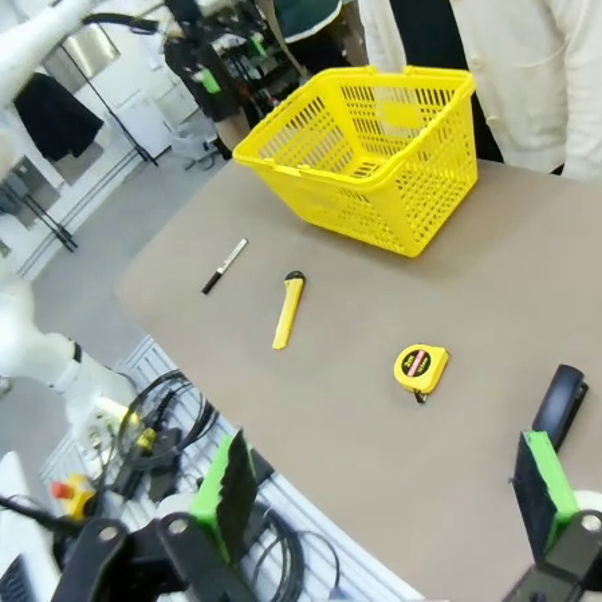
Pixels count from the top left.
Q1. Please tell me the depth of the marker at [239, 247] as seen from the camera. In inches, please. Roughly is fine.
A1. Its depth is about 40 inches.

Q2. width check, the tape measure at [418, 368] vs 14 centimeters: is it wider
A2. no

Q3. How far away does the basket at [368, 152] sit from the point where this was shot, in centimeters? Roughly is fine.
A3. It's about 89 centimeters away.

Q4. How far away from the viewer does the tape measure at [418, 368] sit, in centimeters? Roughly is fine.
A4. 58 centimeters or so.

